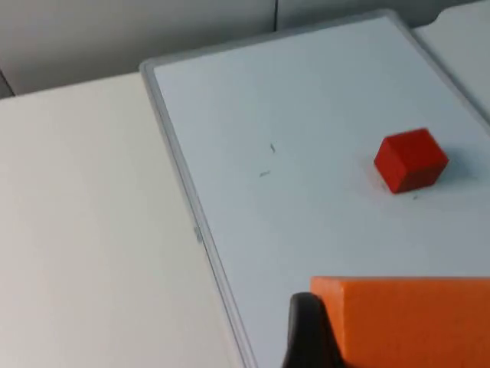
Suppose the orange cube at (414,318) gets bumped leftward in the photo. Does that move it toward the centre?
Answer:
yes
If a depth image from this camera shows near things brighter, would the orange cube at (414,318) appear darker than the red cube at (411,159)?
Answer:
no
